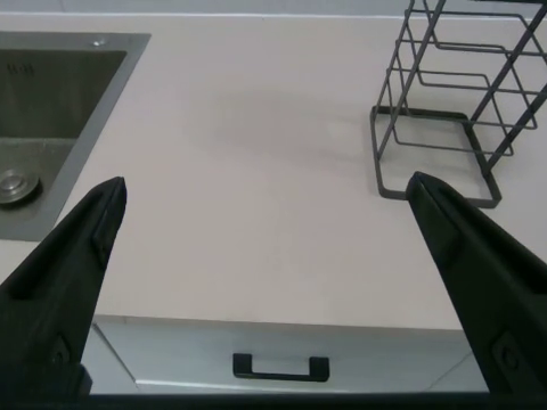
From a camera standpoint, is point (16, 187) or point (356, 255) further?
point (16, 187)

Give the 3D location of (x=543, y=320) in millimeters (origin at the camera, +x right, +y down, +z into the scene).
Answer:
(53, 23, 77)

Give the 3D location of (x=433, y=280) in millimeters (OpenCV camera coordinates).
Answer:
(134, 64, 323)

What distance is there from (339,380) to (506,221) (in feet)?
0.795

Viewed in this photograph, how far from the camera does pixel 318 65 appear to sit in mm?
558

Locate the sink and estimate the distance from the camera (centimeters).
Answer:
[19, 70], 57.6 centimeters

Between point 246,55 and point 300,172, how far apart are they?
10.51 inches

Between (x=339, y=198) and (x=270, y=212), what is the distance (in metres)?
0.071

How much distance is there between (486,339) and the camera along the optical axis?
3.70 inches

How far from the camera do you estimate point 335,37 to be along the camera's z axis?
625 millimetres

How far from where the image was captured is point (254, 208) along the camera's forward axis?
1.190 feet

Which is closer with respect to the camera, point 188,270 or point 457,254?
point 457,254

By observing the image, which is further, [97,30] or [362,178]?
[97,30]

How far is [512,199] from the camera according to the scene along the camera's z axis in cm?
39.4

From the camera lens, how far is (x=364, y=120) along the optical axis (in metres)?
0.470

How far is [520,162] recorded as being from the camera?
1.424 feet

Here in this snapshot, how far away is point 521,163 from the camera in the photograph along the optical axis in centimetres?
43.4

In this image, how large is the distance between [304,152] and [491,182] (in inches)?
7.61
